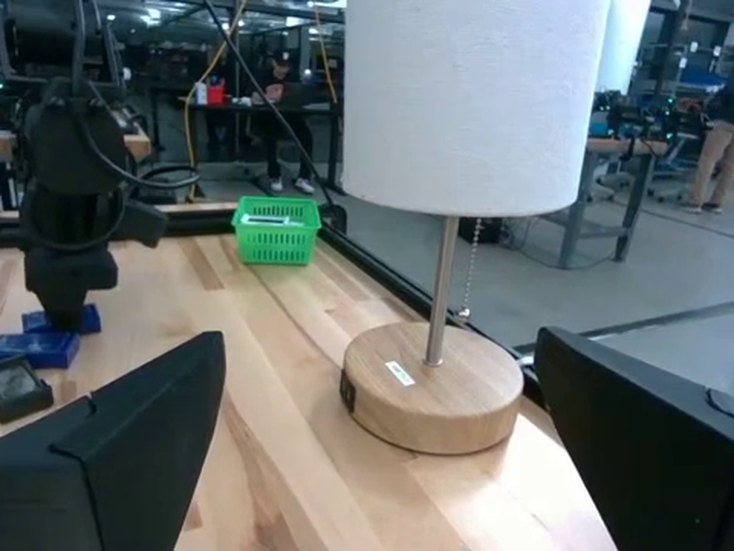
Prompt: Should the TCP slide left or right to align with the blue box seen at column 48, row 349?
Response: left

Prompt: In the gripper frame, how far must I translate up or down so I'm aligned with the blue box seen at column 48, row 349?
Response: down 14.1 cm

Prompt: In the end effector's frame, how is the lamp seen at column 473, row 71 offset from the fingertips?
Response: right 5.5 cm, up 6.4 cm and forward 17.5 cm

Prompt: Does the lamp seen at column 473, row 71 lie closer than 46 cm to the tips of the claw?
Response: yes

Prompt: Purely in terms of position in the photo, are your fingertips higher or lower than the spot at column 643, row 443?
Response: higher

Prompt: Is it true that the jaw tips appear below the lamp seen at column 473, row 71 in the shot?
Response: yes

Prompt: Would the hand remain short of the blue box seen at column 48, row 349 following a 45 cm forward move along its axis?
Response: no

